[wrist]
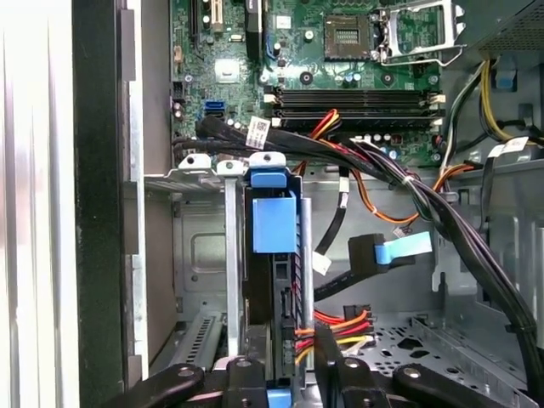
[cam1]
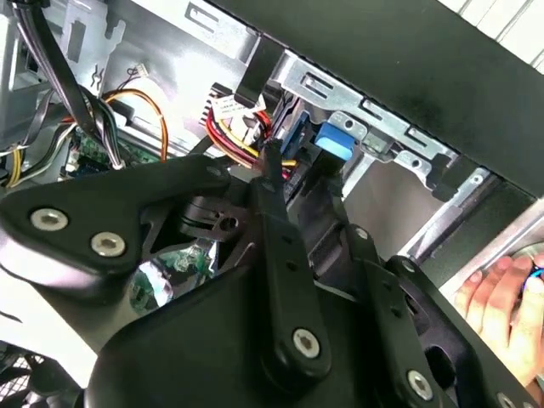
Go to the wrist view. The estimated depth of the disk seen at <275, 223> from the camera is 16.1 cm.
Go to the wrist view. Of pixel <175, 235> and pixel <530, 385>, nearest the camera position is pixel <530, 385>.
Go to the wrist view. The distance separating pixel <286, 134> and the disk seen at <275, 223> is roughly 9.0 cm.
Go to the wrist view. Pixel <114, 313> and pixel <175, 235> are 17.0 cm apart.
